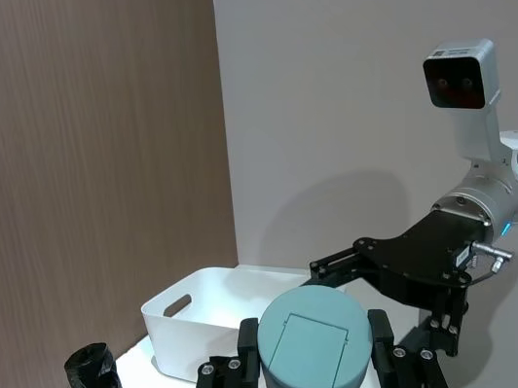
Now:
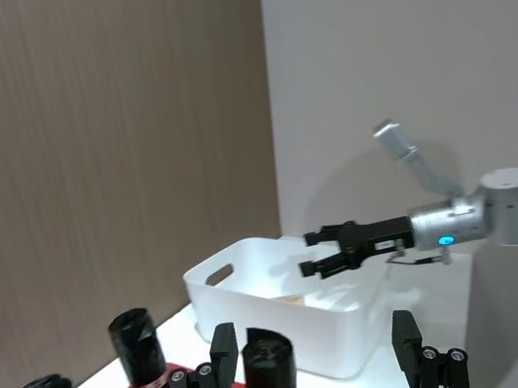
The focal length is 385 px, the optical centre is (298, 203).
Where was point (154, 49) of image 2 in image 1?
[112, 83]
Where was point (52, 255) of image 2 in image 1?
[0, 292]
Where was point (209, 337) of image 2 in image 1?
[167, 369]
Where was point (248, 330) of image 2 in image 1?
[211, 358]
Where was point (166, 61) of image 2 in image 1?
[123, 95]
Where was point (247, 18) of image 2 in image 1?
[204, 55]
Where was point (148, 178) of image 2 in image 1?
[104, 210]
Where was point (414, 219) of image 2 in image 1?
moved
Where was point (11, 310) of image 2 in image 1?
out of view
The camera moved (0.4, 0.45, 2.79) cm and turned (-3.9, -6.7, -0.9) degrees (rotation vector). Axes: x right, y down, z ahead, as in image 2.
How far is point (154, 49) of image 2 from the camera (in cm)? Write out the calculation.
In image 1: (112, 83)
Lens distortion: small
Corrected for the turn = (112, 83) rotated by (3.9, 6.7, 0.9) degrees = (163, 58)
Shift in x = 163 - 154 = 9 px, too small to triangulate
Estimated depth ≈ 63.2 cm
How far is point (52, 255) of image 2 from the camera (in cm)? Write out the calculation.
In image 1: (0, 292)
Lens distortion: small
Corrected for the turn = (0, 292) rotated by (3.9, 6.7, 0.9) degrees = (68, 255)
Shift in x = 68 - 52 = 16 px
Pixels from centre = 68 - 298 = -230 px
Depth = (focal length · move right - pixels from centre · move ahead) / shift = (385 · 0.4 - (-230) · 2.79) / 16 = (154 - (-641.7)) / 16 = 795.7 / 16 = 49.7 cm
